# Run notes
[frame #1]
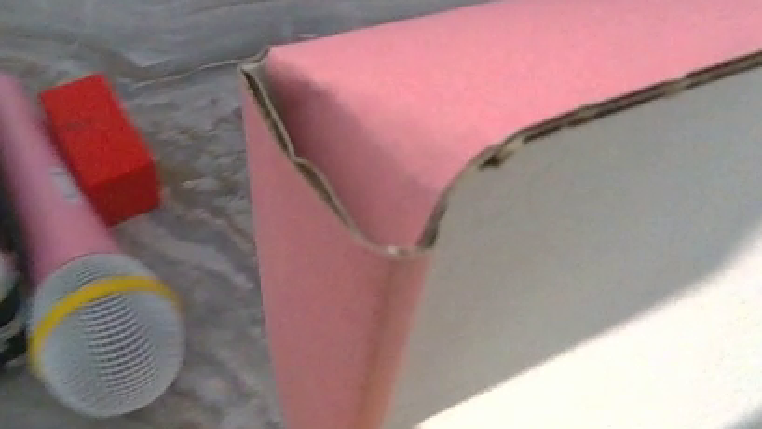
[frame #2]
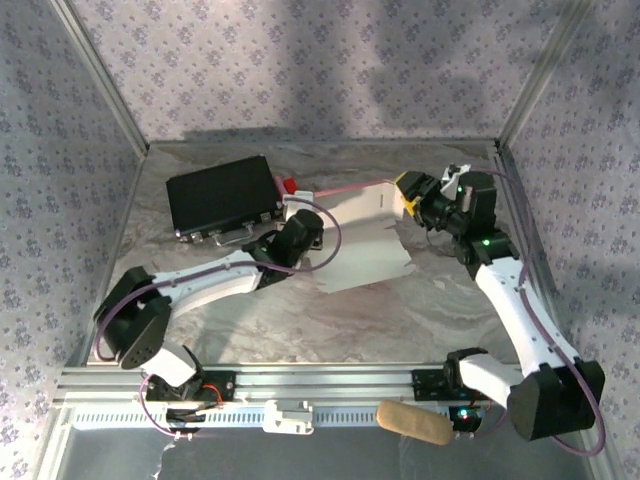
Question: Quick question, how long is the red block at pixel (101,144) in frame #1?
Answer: 67mm

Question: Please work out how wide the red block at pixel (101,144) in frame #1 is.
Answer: 32mm

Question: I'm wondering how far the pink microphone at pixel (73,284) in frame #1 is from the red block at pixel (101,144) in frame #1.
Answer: 81mm

